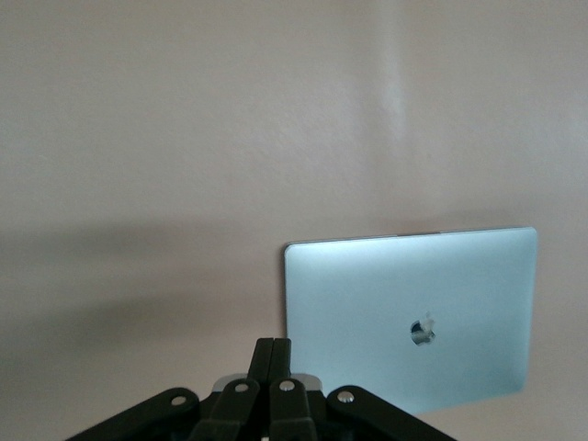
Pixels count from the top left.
For my depth test, please say which of the spot at pixel (238, 79) and the spot at pixel (527, 155) is the farther object. Tell me briefly. Answer: The farther one is the spot at pixel (527, 155).
